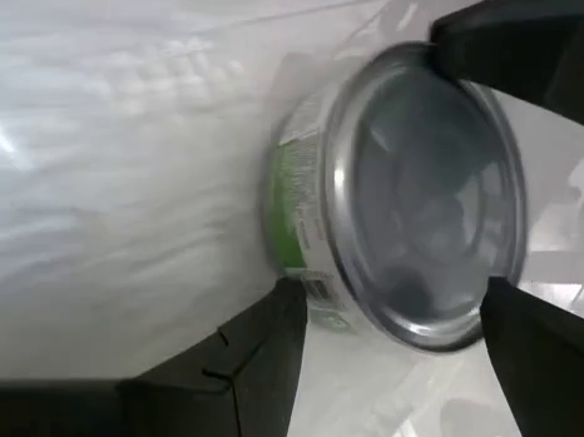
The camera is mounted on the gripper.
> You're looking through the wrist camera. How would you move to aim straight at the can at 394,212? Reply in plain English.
1 millimeter right and 22 millimeters up, roughly.
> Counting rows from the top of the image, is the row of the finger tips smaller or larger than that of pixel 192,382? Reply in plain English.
The row number is smaller for the finger tips.
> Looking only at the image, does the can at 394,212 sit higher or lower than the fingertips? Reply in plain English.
The can at 394,212 is higher in the image.
